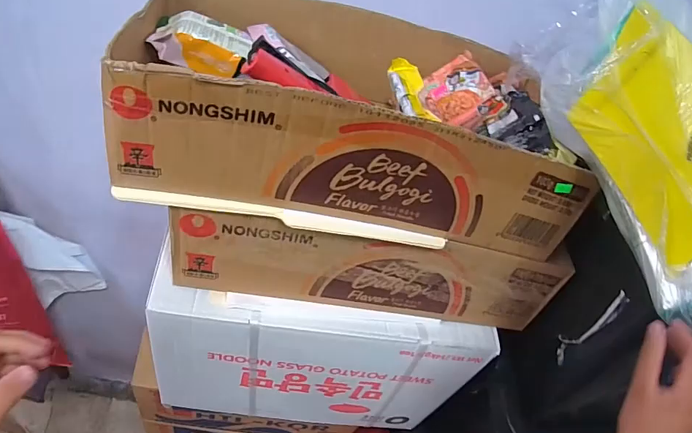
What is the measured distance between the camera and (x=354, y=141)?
0.407m

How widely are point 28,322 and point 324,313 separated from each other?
2.126 ft

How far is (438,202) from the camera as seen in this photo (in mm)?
469

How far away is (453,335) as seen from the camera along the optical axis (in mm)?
616

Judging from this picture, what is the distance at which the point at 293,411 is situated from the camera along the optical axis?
29.57 inches

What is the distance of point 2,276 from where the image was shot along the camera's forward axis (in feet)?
2.236

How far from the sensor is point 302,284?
0.552m

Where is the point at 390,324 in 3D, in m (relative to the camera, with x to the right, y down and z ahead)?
(0.063, 0.143, 0.600)

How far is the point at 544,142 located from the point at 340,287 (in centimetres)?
30.5

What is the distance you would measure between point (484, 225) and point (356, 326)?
21.8 cm

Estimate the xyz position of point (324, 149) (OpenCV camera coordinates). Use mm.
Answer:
(-18, -62, 412)

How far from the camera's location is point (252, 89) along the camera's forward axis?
358 millimetres

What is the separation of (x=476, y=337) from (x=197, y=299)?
0.398 m

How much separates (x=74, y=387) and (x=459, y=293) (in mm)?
1295

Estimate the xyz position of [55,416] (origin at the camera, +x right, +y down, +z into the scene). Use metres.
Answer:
(-0.929, 0.634, 1.128)

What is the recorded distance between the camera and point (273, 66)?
40.2 centimetres

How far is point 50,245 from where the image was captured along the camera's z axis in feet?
2.625

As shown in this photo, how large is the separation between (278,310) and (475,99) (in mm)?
383
